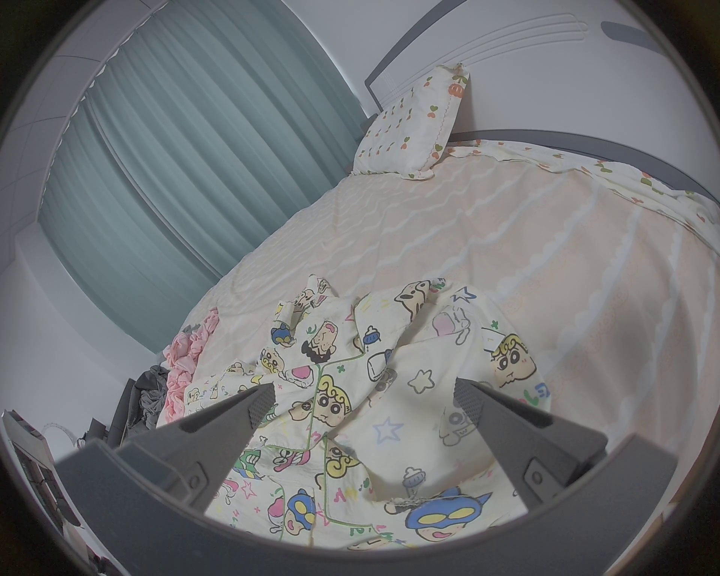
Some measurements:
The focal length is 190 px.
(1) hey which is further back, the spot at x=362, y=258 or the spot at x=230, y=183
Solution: The spot at x=230, y=183 is the more distant one.
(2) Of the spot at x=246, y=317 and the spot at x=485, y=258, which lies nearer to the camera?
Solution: The closer one is the spot at x=485, y=258.
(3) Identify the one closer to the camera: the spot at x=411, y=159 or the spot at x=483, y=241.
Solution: Looks like the spot at x=483, y=241.
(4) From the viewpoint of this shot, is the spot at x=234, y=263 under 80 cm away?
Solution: No.
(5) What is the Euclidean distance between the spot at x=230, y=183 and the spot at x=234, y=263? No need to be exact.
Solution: roughly 63 cm
